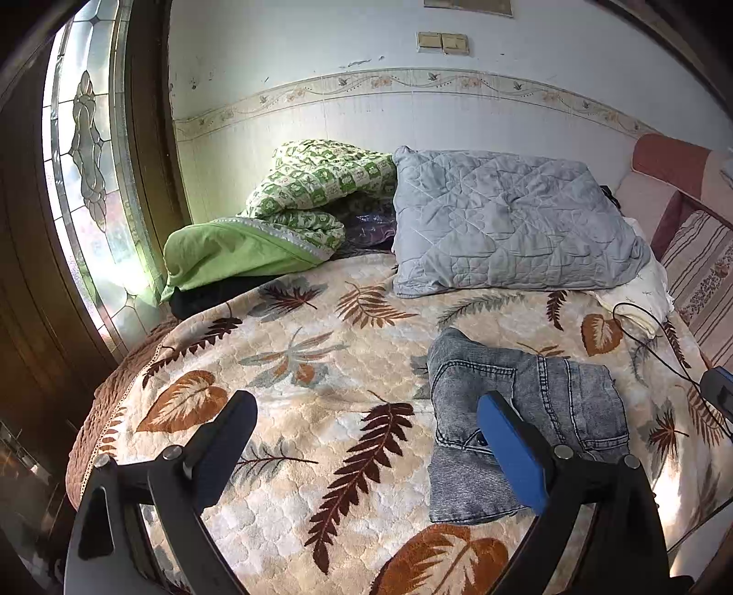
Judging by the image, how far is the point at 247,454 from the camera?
0.284m

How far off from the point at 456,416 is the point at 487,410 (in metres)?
0.158

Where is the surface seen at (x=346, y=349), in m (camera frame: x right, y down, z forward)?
(-0.030, 0.054, 0.440)

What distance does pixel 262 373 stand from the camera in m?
0.404

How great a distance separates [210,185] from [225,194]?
90mm

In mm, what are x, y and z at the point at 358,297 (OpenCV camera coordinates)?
(-14, -35, 550)

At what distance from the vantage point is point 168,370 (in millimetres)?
391

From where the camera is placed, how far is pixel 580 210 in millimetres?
477

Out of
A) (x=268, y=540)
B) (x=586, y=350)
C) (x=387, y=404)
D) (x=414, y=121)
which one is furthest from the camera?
(x=414, y=121)

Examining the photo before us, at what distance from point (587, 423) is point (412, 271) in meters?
0.426

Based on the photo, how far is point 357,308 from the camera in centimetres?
52.3

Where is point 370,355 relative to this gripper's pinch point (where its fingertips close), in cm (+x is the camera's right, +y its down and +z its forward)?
(0.9, 2.7, 29.6)

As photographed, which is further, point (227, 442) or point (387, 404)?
point (387, 404)

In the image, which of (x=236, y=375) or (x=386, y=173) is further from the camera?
(x=386, y=173)

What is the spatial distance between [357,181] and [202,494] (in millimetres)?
672

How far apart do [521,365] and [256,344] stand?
412 mm

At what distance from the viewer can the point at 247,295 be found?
0.533m

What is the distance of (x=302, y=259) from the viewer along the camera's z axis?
0.597m

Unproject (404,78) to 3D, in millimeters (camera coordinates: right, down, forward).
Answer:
(128, -784, 676)

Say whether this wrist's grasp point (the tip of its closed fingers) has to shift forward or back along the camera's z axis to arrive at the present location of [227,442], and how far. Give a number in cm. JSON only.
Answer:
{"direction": "back", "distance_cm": 4.6}

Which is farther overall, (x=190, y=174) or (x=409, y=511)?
(x=190, y=174)

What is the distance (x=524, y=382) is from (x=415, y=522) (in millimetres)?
202

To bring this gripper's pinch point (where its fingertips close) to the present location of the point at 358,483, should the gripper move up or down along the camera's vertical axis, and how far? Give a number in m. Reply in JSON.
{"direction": "down", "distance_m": 0.140}

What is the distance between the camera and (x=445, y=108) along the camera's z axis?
2.357 ft

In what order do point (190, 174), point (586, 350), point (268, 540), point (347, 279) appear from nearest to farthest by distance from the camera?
1. point (268, 540)
2. point (586, 350)
3. point (347, 279)
4. point (190, 174)

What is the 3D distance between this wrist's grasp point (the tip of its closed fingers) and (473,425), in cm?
16.2

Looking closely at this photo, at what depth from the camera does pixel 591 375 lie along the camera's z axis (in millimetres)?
262
